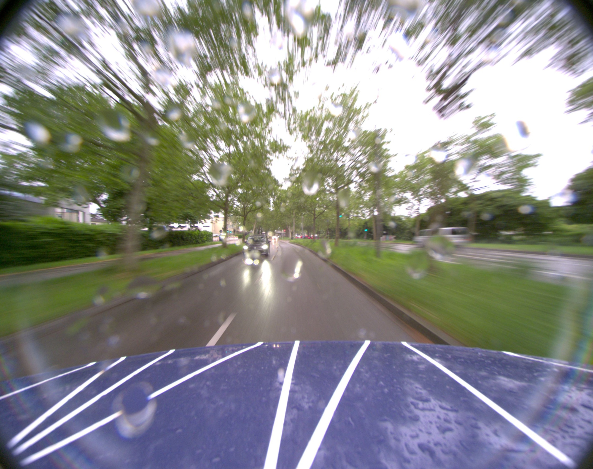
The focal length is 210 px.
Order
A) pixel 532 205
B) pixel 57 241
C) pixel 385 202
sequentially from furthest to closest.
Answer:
pixel 385 202
pixel 532 205
pixel 57 241

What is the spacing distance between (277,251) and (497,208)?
2536cm

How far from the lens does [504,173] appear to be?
16.5m

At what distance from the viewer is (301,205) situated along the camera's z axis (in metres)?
30.9

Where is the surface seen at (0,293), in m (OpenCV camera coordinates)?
(-7.84, 1.48, 5.50)

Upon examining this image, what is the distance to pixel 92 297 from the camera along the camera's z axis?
17.6 ft

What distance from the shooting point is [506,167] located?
635 inches

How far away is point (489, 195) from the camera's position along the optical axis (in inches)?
973

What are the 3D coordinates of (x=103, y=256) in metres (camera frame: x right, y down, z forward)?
(-15.98, 1.58, 17.09)

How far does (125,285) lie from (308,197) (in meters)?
20.0

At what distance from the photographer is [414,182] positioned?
26.9 metres

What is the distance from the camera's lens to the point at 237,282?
7.43 meters

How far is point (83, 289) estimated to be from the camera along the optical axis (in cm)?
622

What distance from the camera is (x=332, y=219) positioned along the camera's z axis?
66993mm

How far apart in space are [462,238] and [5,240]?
28.9 meters

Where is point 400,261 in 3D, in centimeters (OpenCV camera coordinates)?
(469, 112, 947)

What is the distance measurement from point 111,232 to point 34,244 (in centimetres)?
572

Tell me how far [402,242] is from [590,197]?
15987 mm

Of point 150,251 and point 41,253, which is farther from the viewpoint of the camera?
point 150,251

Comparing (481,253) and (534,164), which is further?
(534,164)

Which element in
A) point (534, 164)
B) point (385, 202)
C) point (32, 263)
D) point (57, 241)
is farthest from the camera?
point (385, 202)

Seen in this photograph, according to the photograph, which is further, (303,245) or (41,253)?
(303,245)

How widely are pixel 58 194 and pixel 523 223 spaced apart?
51.4 m
